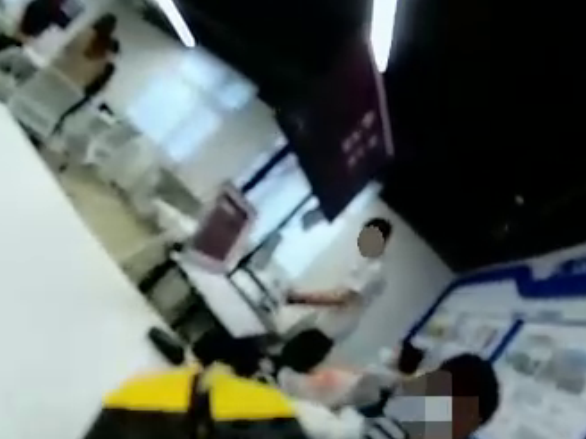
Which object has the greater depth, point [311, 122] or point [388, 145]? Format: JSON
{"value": "point [388, 145]"}
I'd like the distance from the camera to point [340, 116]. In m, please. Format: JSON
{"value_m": 0.95}
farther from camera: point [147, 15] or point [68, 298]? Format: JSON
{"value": "point [147, 15]"}
